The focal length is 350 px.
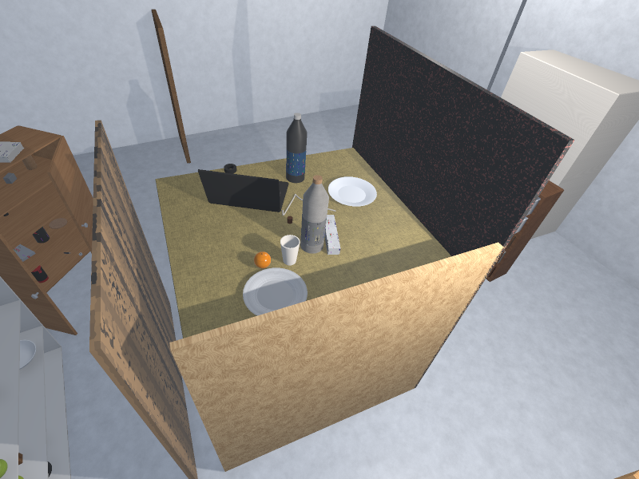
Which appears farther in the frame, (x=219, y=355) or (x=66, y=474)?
(x=66, y=474)

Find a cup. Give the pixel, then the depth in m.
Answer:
[289, 253], 1.217 m

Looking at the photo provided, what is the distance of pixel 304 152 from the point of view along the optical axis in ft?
5.070

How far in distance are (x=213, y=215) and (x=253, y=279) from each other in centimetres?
39.1

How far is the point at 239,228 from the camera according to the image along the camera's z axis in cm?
138.8

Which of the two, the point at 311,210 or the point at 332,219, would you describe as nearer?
the point at 311,210

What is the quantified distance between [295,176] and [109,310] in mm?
979

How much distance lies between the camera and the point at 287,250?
3.952 ft

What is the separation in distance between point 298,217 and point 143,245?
761mm

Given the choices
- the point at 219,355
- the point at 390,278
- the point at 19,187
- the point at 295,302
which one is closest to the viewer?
the point at 219,355

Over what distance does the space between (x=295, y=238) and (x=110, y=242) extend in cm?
56.3

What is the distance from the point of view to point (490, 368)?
2.024 m

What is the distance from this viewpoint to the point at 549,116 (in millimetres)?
2373

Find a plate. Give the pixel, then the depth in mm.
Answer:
(352, 191), 1614 mm

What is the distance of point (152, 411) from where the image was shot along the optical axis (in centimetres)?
100.3

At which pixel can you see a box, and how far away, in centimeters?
[331,236], 134.3 centimeters

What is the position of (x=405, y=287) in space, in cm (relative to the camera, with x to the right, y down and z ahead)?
(25.6, 14.1, 105.0)

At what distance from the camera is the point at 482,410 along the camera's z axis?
1850 millimetres

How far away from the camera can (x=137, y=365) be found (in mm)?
969

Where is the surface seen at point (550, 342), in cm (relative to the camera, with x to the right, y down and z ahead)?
(142.7, 63.8, 217.6)
